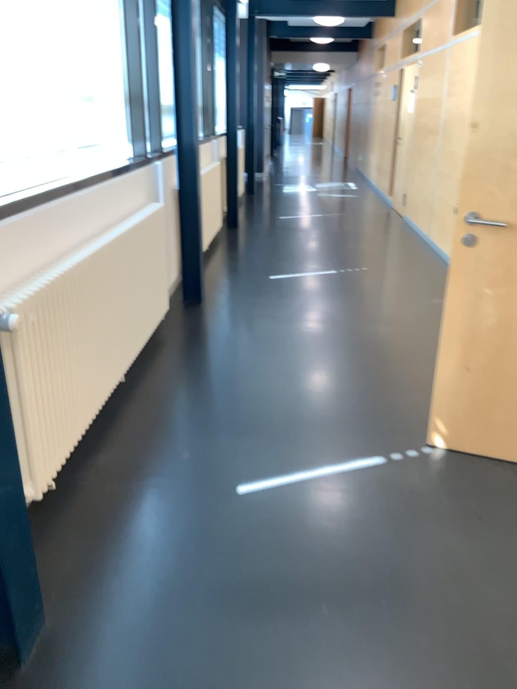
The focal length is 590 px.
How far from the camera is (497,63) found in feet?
7.03

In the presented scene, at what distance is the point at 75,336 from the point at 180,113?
232 centimetres

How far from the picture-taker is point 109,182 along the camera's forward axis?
122 inches

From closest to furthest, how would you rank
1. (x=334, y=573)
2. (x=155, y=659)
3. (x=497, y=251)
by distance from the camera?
(x=155, y=659), (x=334, y=573), (x=497, y=251)

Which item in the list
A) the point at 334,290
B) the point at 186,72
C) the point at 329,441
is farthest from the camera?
the point at 334,290

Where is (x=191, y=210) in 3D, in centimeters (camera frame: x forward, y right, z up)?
(437, -50, 100)

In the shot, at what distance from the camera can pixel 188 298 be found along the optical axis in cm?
462

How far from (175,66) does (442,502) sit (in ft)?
10.9

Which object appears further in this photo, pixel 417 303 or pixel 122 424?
pixel 417 303

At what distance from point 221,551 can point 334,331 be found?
227 centimetres

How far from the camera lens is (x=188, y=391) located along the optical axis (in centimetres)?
321

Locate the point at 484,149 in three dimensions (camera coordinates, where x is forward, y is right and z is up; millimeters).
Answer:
(2256, 865, 749)

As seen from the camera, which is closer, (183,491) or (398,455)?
(183,491)

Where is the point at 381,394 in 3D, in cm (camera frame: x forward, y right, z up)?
(320, 67, -27)

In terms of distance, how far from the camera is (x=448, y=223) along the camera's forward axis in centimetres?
240

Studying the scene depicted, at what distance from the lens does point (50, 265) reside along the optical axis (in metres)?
2.42

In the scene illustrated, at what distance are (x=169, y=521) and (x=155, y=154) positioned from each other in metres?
2.74

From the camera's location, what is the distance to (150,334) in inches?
153

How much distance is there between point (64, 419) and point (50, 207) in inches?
34.5

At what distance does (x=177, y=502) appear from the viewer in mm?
2316

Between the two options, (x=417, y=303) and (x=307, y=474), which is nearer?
(x=307, y=474)

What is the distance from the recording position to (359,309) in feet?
14.7

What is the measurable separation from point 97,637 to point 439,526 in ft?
4.06
